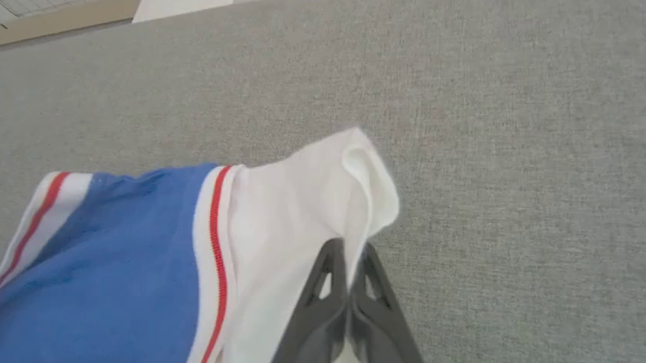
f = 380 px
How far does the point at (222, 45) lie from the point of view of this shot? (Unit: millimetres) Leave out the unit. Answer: 263
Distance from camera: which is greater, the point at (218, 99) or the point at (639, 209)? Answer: point at (218, 99)
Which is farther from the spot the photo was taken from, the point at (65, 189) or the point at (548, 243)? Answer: point at (65, 189)
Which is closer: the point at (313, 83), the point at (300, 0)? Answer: point at (313, 83)
